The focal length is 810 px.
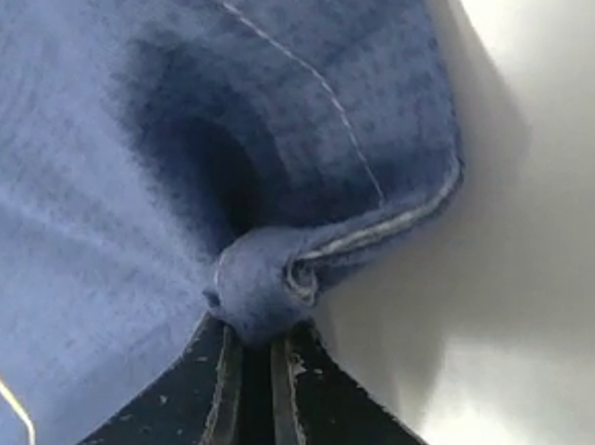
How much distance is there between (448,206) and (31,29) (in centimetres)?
8.8

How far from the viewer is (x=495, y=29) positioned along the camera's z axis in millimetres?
93

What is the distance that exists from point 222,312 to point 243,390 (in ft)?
0.097

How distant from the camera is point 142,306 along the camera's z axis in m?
0.172

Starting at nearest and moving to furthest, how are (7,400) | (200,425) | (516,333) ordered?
(200,425), (516,333), (7,400)

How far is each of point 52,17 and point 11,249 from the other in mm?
74

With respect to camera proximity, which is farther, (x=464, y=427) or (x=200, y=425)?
(x=464, y=427)

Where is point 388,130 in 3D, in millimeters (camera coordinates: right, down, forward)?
(13, -13, 113)

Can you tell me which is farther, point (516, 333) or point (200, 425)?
point (516, 333)

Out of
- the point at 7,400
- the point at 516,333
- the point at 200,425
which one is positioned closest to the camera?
the point at 200,425

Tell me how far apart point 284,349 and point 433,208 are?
0.029 meters

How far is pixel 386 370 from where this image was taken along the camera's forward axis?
139 mm

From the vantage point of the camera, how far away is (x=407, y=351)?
0.133m

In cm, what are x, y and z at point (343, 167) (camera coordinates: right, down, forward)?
(0.7, -0.8, 12.2)

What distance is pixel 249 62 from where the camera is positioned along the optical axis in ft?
0.408

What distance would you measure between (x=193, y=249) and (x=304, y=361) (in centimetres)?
4.1

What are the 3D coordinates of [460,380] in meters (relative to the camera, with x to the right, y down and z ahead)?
(0.026, 0.025, 0.127)

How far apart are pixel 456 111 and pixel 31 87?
93 mm

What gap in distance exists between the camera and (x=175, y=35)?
12.8cm

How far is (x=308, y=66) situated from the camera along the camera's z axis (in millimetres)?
118

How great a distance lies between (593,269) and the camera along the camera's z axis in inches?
3.95

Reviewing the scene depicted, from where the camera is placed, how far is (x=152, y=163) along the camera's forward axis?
13.8 centimetres
